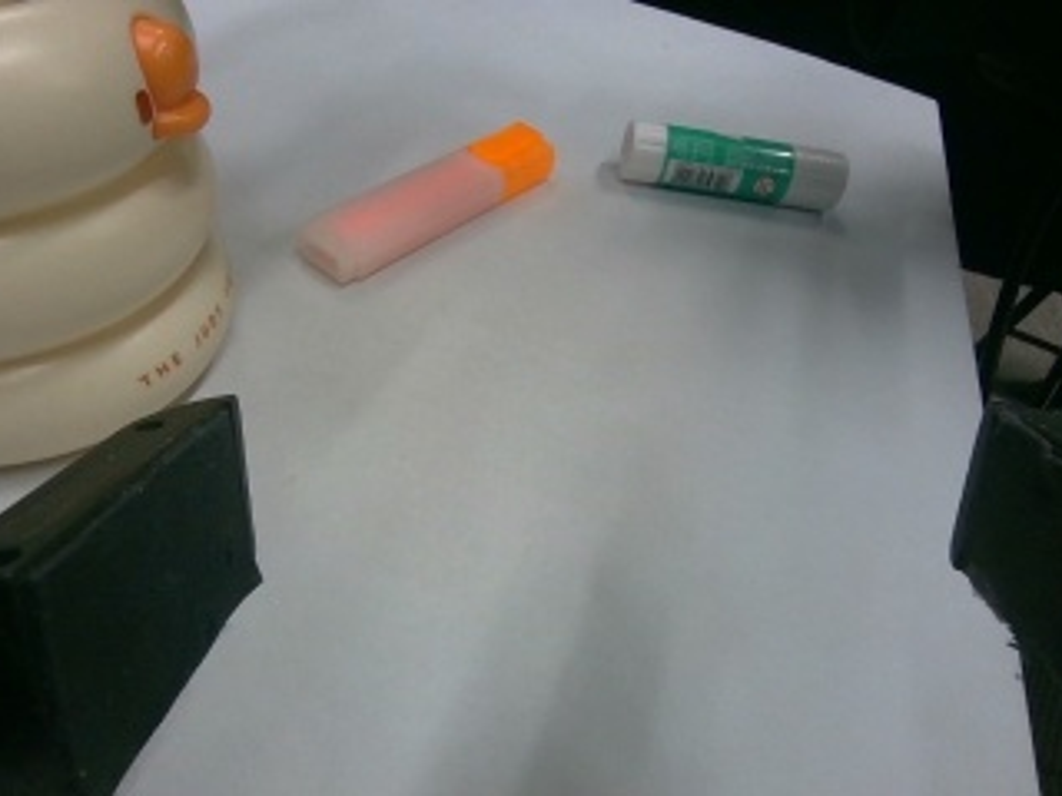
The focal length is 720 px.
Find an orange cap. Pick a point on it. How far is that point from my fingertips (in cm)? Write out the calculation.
Where the fingertips would meet: at (595, 446), depth ≈ 11.4 cm
Orange cap: at (519, 157), depth ≈ 28.5 cm
Forward = object depth − fingertip depth = 28.5 − 11.4 = 17.1 cm
Right of the fingertips ≈ -1.5 cm
Down from the fingertips ≈ -10.3 cm
Total distance = √(forward² + right² + down²) = √(17.1² + (-1.5)² + (-10.3)²) = 20.0 cm
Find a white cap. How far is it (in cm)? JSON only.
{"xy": [645, 154], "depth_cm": 30.3}
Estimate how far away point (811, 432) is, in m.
0.228
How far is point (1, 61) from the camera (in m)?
0.115
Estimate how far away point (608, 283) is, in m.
0.263
